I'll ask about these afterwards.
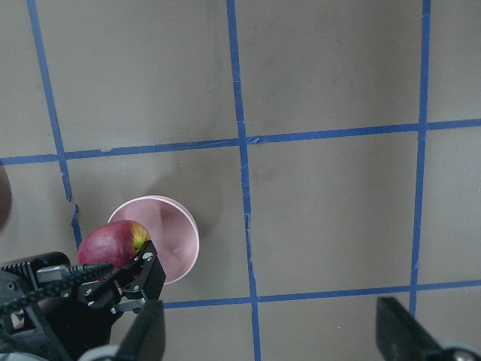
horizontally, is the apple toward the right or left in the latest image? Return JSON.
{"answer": "left"}
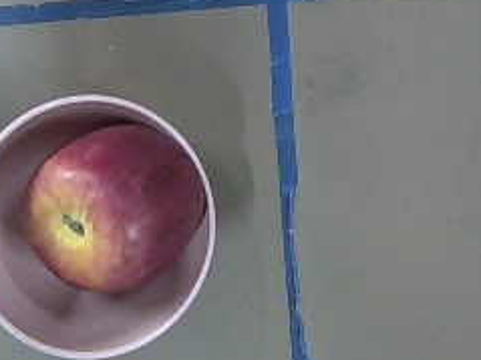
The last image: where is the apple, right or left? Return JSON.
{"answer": "left"}
